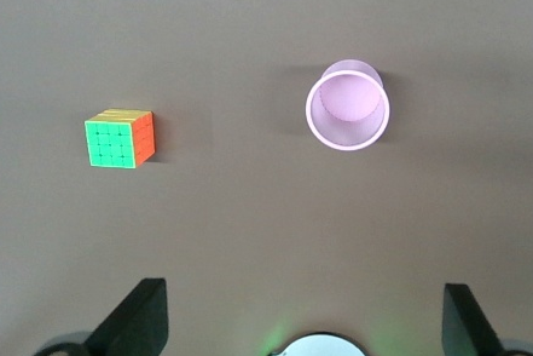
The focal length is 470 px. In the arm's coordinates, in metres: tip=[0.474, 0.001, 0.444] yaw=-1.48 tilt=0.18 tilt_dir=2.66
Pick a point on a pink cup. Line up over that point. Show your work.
Pink cup: pixel (348, 105)
Going straight down, the gripper lands at: (359, 102)
Error right in the image ≈ -0.014 m
Error up in the image ≈ -0.004 m
Image right, in the arm's axes = (cos(yaw), sin(yaw)) = (cos(-1.48), sin(-1.48)) = (0.091, -0.996)
Image up, in the arm's axes = (-sin(yaw), cos(yaw)) = (0.996, 0.091)
Move = error right × image right + error up × image up = -0.014 × (0.091, -0.996) + (-0.004) × (0.996, 0.091) = (-0.005, 0.014) m
New position = tip + move = (0.474, 0.001) + (-0.005, 0.014) = (0.469, 0.015) m
Length of the move = √((-0.005)² + 0.014²) = 0.015 m
Lined up before the move (within 0.02 m)? 0.015 < 0.02, so yes
